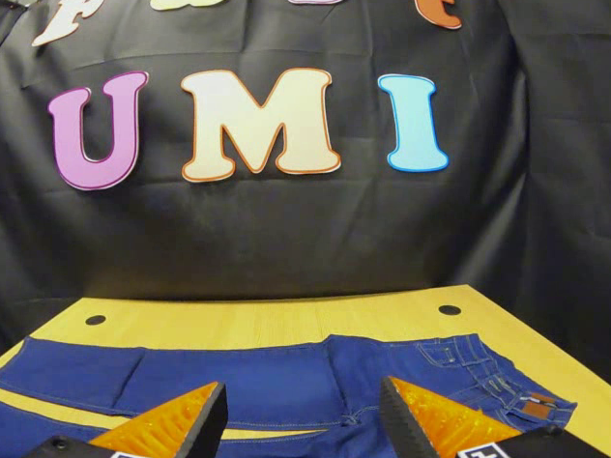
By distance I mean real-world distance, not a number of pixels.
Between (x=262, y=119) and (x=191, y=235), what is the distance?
31.7cm

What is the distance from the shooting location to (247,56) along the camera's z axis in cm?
54.3

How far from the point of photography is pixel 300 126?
61.3 cm

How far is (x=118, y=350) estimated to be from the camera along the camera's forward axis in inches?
18.01

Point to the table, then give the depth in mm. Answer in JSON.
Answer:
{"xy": [281, 319], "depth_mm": 599}

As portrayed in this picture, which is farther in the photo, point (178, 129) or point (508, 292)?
point (508, 292)

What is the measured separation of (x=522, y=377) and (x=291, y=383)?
0.38 metres

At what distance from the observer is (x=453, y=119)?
684mm

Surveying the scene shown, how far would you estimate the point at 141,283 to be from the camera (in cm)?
65.7

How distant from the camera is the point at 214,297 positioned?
68.7cm

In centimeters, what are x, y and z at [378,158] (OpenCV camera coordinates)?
(16.5, -18.1, 67.2)

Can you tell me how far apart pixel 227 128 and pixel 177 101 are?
131mm

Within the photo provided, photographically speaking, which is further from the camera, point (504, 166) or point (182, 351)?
point (504, 166)

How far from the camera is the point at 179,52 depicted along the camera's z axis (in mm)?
520

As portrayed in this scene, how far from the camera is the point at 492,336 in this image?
477mm

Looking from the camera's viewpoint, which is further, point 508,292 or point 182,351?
point 508,292

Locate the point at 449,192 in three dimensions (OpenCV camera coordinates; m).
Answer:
(0.364, -0.109, 0.723)

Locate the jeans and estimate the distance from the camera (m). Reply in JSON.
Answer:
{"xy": [271, 387], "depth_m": 0.390}

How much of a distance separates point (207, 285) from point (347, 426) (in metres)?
0.48
